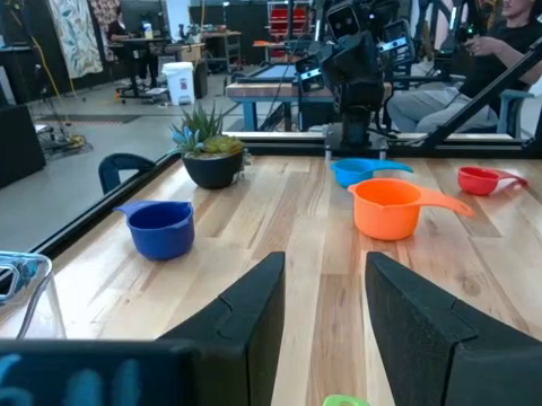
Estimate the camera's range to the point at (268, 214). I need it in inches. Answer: It's roughly 20.8 inches from the lens.
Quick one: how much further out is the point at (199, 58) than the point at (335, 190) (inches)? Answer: 170.6 inches behind.
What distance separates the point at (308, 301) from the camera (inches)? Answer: Looks like 14.0 inches.
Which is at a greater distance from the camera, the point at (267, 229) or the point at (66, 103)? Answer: Probably the point at (66, 103).
